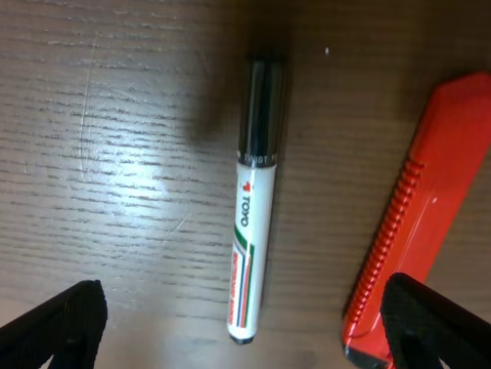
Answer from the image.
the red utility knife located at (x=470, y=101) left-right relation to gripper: Right.
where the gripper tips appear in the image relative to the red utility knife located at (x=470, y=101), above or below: Below.
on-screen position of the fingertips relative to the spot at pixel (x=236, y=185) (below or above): Below.
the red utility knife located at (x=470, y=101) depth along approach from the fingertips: 0.042 meters.
